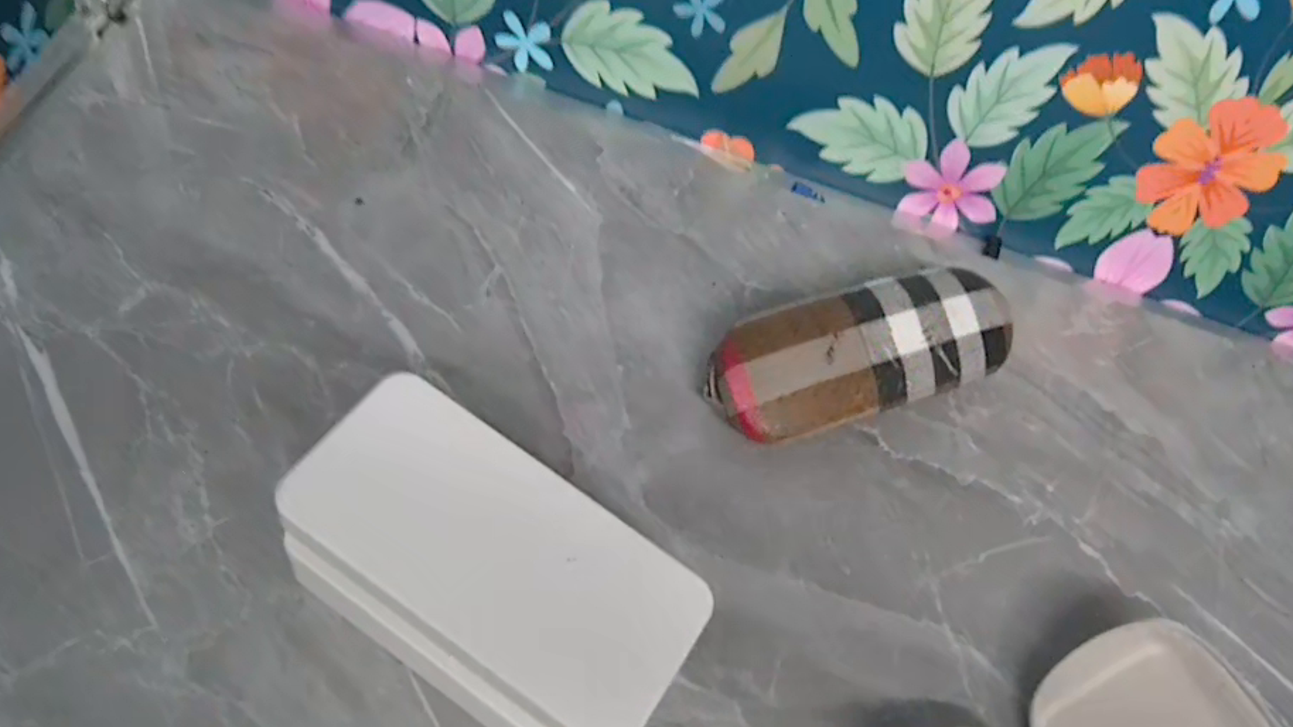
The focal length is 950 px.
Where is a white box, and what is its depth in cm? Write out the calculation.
Position in the image: (494, 579)
Edge pixels: (313, 447), (659, 702)
Apparent size = sqrt((659 - 313)**2 + (702 - 447)**2) = 430 px
Real size ~ 14.0 cm
Distance from the camera = focal length * real size / apparent size = 950 * 14.0 / 430 = 30.9 cm
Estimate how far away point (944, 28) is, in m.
0.479
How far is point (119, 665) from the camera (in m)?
0.317
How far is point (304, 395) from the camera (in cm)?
38.8
